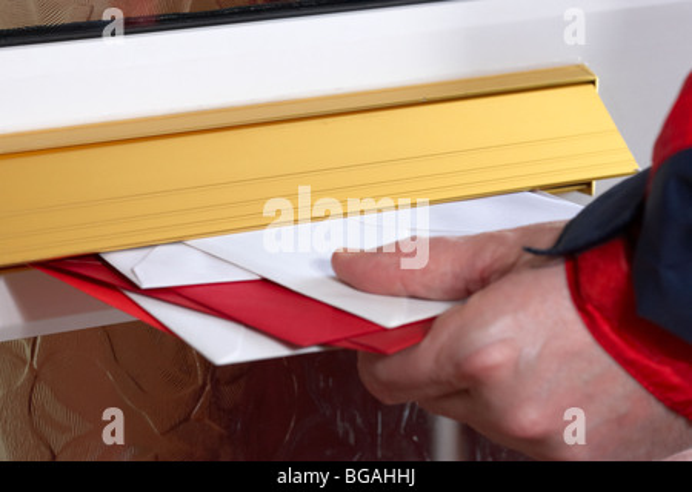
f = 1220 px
> What depth does the camera see the stack of envelopes at [288, 280] at in mm? Number only.
492
> I'm curious how long the stack of envelopes at [288, 280] is. Answer in mm. Number only.
217
